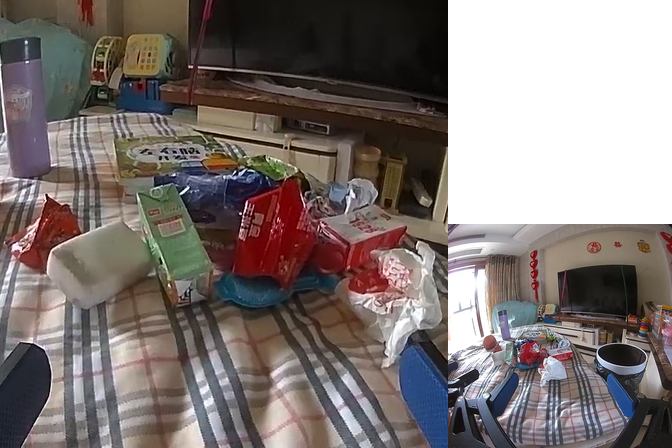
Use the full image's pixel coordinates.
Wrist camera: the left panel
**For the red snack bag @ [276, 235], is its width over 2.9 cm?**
yep

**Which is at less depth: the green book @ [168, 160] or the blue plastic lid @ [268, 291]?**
the blue plastic lid

